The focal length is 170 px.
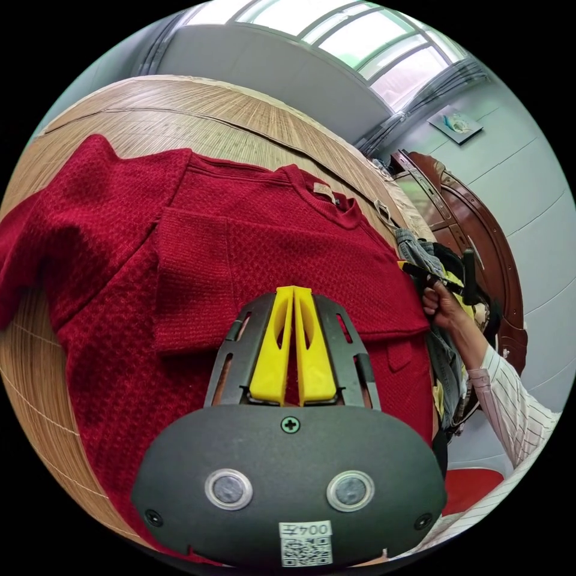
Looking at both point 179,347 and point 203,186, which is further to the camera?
point 203,186

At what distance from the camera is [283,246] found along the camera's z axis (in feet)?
0.609

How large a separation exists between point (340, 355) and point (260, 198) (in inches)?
8.62

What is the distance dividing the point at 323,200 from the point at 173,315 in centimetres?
31.0

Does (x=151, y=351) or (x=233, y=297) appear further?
(x=233, y=297)

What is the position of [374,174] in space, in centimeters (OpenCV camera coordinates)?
(62.3, -87.1, 98.1)

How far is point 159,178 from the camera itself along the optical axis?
0.420ft

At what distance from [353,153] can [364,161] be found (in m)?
0.168

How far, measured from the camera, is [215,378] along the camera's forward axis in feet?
0.213

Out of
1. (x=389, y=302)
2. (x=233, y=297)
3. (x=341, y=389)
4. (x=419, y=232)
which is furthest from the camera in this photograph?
(x=419, y=232)

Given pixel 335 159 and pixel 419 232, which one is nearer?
pixel 335 159

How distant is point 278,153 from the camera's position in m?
0.310

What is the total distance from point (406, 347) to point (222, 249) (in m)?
0.365

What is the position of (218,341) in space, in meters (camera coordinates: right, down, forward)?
(-0.053, 0.036, 0.115)

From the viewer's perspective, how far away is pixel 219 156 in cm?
20.9

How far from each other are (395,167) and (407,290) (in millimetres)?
1947

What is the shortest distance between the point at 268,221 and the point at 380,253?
0.861ft

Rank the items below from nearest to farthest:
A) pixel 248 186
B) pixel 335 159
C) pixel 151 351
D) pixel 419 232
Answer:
pixel 151 351, pixel 248 186, pixel 335 159, pixel 419 232

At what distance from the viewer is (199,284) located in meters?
0.117

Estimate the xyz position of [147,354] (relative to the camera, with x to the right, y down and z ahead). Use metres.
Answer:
(-0.101, 0.044, 0.089)

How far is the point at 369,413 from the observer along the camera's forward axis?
4.7cm

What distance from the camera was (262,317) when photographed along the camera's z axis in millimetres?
95

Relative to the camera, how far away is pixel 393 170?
137.0 cm
